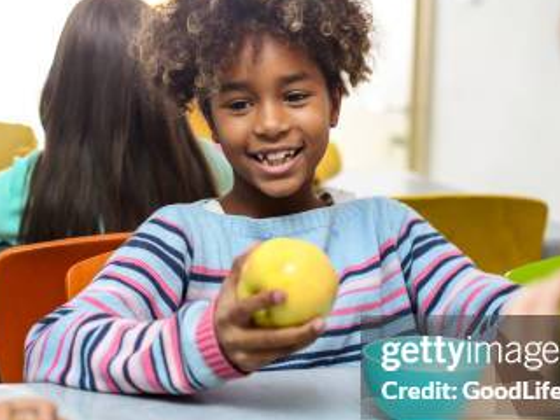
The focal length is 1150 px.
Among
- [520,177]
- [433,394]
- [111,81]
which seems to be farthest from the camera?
[520,177]

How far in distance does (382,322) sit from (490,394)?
0.45 m

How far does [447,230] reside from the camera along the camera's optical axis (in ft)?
7.19

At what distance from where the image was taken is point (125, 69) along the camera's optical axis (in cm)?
211

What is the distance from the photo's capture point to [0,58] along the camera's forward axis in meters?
4.63

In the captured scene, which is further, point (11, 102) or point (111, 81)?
point (11, 102)

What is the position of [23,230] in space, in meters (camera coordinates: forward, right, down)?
(2.11, -0.47, 0.04)

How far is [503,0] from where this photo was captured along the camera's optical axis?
4.53m

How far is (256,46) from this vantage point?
5.10 feet

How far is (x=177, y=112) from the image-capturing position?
201 centimetres

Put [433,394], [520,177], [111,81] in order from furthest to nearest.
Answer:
[520,177] → [111,81] → [433,394]

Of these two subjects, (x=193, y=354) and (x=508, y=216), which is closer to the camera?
(x=193, y=354)

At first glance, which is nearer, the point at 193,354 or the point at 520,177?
the point at 193,354

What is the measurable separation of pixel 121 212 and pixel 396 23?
3.13 m

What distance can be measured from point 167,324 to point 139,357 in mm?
46

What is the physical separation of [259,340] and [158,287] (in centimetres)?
30

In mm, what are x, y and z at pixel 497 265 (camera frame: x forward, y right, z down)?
(2205, 417, 106)

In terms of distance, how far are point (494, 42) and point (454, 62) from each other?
295 mm

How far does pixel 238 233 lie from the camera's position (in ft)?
4.96

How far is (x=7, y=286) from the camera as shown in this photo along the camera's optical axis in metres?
1.66

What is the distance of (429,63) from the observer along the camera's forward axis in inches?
196

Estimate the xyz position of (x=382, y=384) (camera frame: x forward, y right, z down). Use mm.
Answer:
(1110, 99, 169)

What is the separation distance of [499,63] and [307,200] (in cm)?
309
